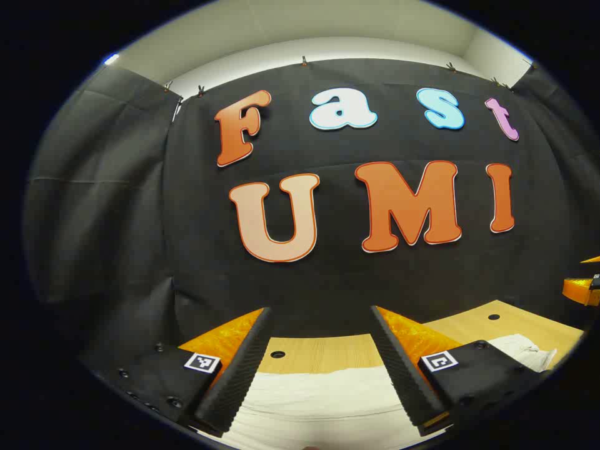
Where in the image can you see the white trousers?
(320, 394)

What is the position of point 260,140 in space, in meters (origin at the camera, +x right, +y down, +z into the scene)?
(-0.157, -0.368, 0.703)

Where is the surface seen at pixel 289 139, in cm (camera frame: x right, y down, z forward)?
(-4.6, -35.7, 67.8)

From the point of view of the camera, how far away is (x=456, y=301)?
0.57 metres

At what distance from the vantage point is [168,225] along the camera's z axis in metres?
0.72

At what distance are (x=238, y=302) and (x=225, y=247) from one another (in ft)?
0.89

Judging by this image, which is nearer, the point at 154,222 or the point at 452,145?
the point at 452,145

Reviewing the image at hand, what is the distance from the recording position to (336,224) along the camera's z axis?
64.4 cm

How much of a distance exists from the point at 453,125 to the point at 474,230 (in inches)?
18.23

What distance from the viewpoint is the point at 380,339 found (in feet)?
0.34

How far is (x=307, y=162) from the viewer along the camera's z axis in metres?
0.66

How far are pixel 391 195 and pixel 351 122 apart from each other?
1.104 ft

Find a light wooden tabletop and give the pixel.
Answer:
(325, 352)

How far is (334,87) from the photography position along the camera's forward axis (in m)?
0.63

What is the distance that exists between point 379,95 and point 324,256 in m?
0.72

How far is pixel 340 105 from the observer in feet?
2.06

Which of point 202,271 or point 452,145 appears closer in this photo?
point 452,145

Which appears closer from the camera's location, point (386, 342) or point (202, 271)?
point (386, 342)

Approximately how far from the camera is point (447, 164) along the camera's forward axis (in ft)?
1.72
